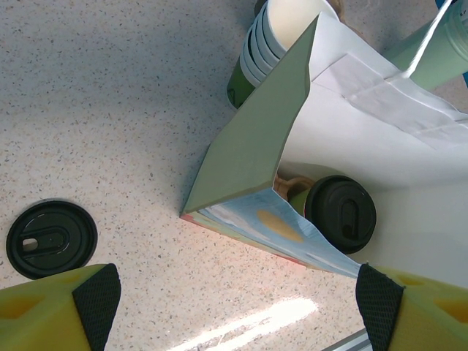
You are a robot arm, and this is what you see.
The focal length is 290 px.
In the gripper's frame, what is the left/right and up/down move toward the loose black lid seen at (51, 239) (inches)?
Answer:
left: 8in, down: 5in
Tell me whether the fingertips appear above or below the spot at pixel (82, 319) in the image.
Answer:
above
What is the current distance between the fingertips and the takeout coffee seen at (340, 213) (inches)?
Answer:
9in
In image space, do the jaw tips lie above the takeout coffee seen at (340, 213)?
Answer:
no
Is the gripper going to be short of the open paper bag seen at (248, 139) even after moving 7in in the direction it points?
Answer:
no
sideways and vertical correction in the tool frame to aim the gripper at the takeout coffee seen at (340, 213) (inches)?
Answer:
right: 4in, down: 4in
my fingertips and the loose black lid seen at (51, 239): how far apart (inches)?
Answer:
12in
